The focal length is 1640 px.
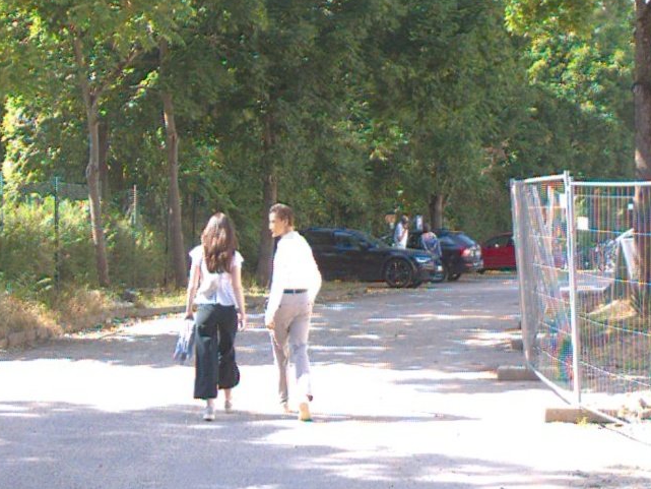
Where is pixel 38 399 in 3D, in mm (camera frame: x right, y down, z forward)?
(-2654, 1358, 15066)

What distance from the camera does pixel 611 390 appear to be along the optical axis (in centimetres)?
1588

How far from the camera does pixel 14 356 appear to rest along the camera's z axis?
19.5m

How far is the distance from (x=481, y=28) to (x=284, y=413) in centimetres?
2131

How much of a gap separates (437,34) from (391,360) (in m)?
15.7

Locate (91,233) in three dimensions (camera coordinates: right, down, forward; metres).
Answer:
(-4.14, -0.19, 28.91)

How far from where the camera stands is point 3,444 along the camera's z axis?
11955 millimetres

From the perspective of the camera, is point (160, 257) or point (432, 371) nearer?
point (432, 371)

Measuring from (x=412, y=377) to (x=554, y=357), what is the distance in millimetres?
2613

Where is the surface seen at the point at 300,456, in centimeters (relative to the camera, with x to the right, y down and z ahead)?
(-18, 142, 1152)

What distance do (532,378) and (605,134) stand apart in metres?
53.8

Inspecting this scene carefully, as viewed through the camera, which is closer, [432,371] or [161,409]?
[161,409]

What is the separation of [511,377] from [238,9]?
1021 centimetres

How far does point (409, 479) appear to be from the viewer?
418 inches

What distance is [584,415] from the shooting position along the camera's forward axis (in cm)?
1370

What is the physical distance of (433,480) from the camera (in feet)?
34.5

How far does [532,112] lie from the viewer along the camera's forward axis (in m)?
68.0

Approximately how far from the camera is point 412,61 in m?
34.2

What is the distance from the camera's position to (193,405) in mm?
14841

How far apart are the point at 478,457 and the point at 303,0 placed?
75.2ft

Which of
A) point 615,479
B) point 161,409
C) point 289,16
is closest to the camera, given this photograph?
point 615,479

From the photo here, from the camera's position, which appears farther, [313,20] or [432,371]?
[313,20]

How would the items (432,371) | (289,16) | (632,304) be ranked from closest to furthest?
(432,371), (632,304), (289,16)
